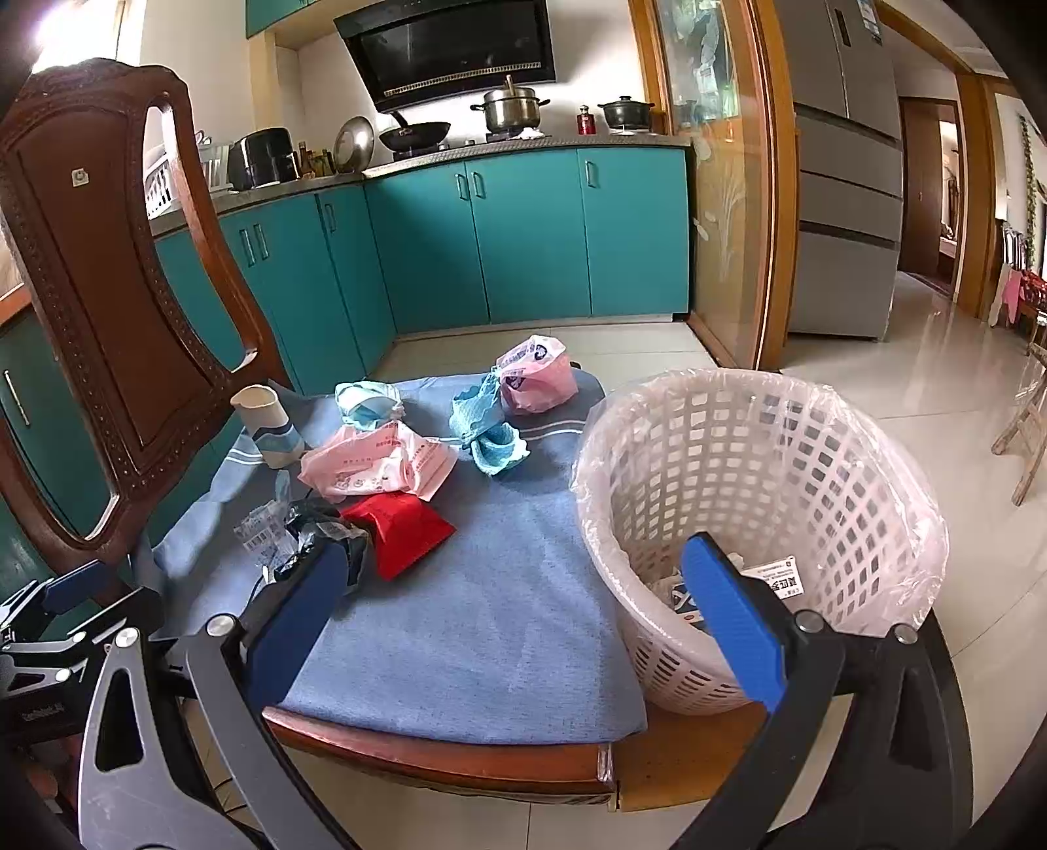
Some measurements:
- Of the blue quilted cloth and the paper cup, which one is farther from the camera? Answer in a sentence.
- Of the paper cup and the blue quilted cloth, the more distant from the viewpoint is the paper cup.
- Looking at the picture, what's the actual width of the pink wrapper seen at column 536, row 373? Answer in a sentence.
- Side to side, the width of the pink wrapper seen at column 536, row 373 is about 6.7 cm.
